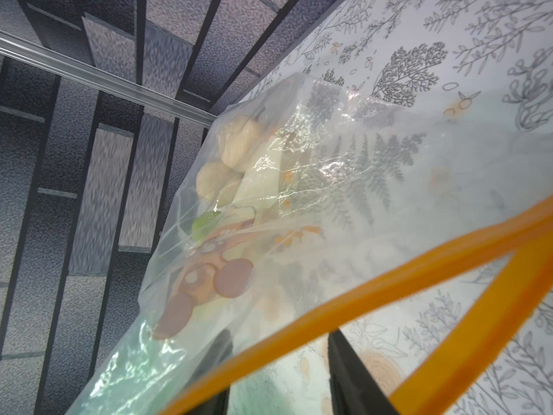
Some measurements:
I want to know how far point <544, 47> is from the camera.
11.7 cm
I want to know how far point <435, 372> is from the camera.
12.8 cm
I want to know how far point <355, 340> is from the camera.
17.7 cm
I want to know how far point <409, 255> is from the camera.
15.5 cm
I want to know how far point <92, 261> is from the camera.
59.6 cm
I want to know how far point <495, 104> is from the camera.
13.0 cm
